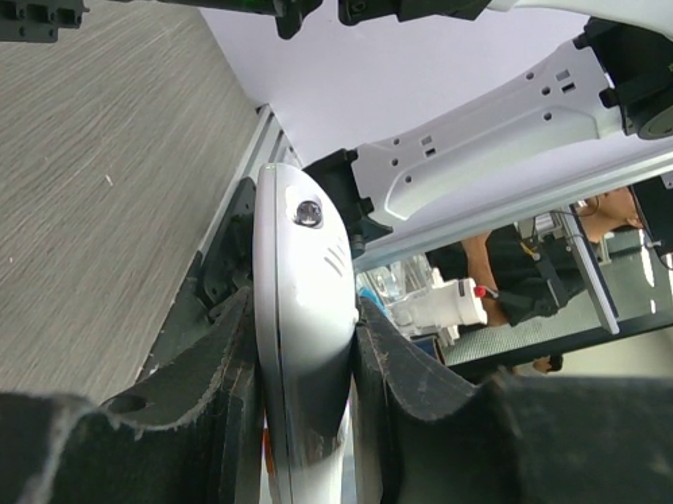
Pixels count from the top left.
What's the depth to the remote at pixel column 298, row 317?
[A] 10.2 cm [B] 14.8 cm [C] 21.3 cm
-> A
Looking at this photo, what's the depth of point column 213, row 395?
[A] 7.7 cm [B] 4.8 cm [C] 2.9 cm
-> A
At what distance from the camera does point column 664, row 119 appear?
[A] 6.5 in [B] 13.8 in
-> B
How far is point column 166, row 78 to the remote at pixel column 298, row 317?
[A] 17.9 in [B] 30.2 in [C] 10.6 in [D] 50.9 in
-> A
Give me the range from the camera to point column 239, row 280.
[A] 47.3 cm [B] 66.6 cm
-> A
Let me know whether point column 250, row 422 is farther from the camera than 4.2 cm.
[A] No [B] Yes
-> B
